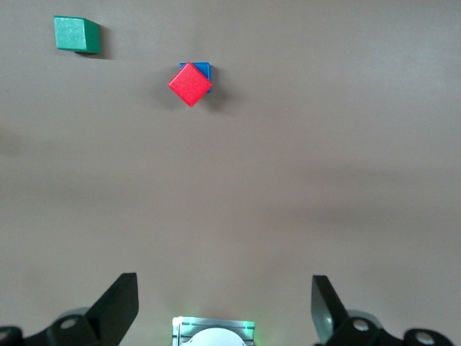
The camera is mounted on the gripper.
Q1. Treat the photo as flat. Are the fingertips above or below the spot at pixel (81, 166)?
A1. The fingertips appear below the spot at pixel (81, 166) in the photo.

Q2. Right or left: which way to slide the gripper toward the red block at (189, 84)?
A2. Hmm, left.

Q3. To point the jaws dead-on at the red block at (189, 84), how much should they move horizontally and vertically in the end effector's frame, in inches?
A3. It's 3.0 in left and 6.5 in up.

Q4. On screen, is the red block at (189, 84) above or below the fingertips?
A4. The red block at (189, 84) appears above the fingertips in the frame.

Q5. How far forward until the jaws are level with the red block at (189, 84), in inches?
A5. Around 12.6 in forward.

